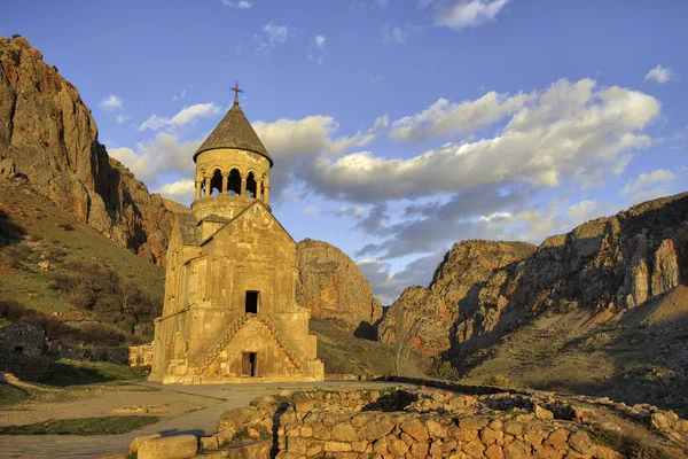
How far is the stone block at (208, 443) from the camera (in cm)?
804.7
